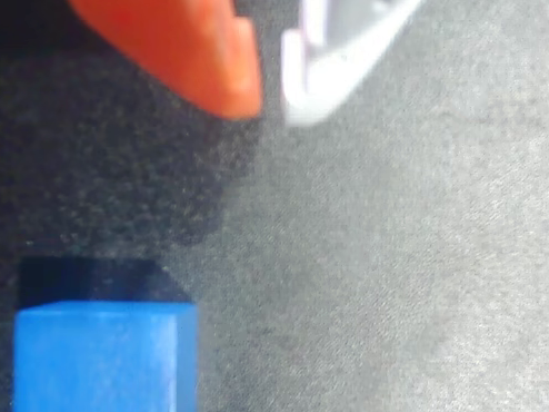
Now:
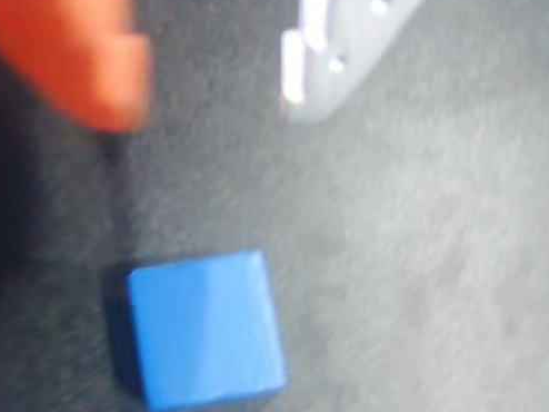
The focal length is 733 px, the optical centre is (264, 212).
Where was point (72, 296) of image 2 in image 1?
out of view
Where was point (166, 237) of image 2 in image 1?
[103, 240]
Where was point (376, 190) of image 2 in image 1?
[365, 228]
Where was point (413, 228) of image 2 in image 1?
[400, 286]
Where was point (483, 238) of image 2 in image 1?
[485, 315]
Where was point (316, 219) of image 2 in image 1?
[283, 251]
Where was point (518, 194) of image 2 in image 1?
[545, 266]
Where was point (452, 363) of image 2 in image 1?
out of view
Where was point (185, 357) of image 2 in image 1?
out of view
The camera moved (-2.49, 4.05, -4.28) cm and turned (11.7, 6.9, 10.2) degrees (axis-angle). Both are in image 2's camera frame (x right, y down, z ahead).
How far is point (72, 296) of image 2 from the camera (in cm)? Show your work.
Match in image 1: out of view, so can't triangulate
Depth by eye ≈ 19.2 cm
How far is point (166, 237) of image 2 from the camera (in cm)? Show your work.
Match in image 1: (103, 240)
Lens distortion: small
With the camera's turn undone = (103, 240) rotated by (-11.7, -6.9, -10.2) degrees = (22, 435)
Parallax in y = 435 − 237 = 198 px
Pixels from centre = 435 − 212 = 223 px
Depth = (focal length × move down − pixels from centre × move ahead) / parallax = (733 × 4.05 − 223 × (-4.28)) / 198 = (2968.65 − (-954.44)) / 198 = 3923.09 / 198 = 19.8 cm
